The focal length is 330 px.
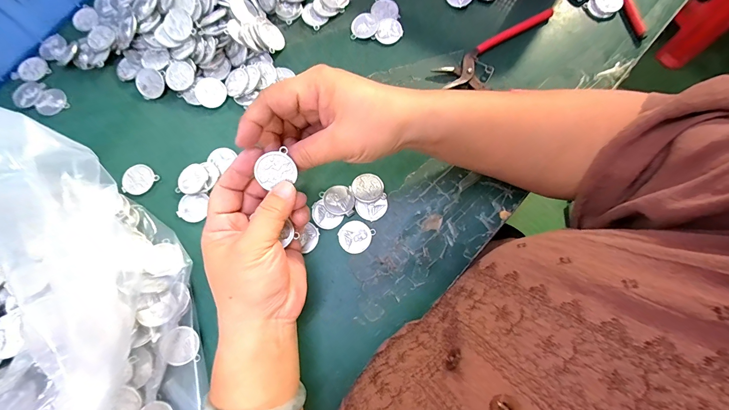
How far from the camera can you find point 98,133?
0.33 meters

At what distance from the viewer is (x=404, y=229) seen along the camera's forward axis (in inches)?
11.88

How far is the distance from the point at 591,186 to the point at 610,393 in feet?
0.53

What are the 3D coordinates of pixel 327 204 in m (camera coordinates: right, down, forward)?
(-0.035, -0.001, 0.302)

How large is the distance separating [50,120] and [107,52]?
0.09 metres

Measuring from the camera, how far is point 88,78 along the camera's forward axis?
341 mm

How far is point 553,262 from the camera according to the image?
203 mm

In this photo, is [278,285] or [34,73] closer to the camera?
[278,285]

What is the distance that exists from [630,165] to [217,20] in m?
0.39

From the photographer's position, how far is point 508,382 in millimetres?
171

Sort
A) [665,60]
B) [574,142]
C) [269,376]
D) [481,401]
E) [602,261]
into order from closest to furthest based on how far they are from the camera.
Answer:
[481,401] → [602,261] → [269,376] → [574,142] → [665,60]

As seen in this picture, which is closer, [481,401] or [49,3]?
[481,401]

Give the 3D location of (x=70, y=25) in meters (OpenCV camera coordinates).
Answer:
(-0.322, -0.197, 0.355)

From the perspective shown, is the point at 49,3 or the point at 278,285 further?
the point at 49,3

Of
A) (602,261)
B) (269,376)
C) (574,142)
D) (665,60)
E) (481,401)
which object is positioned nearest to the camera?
(481,401)

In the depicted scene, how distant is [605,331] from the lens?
165mm

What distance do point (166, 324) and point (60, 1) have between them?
357mm

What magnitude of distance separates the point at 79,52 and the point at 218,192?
26.1cm

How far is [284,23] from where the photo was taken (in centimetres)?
35.4

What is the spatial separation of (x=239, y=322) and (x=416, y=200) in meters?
0.18

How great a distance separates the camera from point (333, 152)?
0.22 metres

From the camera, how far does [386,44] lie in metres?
0.35

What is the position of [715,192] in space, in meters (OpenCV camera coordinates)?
(0.197, -0.007, 0.183)
